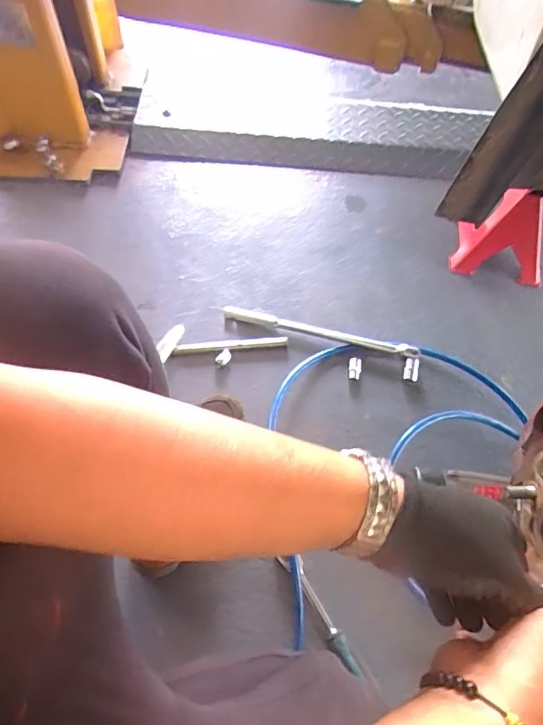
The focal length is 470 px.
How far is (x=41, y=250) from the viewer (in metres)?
0.33

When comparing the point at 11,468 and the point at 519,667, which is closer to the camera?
the point at 11,468

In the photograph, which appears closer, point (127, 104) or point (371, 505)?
point (371, 505)

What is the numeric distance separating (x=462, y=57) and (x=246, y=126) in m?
0.79

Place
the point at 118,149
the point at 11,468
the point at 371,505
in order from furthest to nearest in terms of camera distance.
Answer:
the point at 118,149, the point at 371,505, the point at 11,468

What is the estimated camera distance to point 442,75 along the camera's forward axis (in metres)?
1.20

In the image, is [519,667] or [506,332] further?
[506,332]

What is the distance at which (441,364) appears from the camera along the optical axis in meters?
0.85

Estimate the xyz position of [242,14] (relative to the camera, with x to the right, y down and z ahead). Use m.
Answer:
(-0.042, -0.510, 0.696)

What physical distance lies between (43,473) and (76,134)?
1.12 meters

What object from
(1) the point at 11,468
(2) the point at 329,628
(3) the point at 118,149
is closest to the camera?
(1) the point at 11,468

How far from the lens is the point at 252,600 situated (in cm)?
66.6

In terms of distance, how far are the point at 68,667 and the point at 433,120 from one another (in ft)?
4.04

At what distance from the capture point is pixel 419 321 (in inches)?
35.07

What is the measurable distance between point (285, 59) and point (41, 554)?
116.0 cm

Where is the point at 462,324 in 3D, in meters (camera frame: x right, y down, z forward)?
(0.359, -0.071, 0.891)

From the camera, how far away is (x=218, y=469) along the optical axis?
0.26m

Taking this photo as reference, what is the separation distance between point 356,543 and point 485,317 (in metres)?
0.74

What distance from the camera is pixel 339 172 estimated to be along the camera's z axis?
1.07 meters

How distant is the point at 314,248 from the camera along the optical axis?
97.7 cm

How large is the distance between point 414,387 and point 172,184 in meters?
0.67

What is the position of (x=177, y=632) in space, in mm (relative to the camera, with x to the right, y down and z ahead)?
(-126, 359, 634)

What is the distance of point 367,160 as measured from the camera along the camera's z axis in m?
1.08
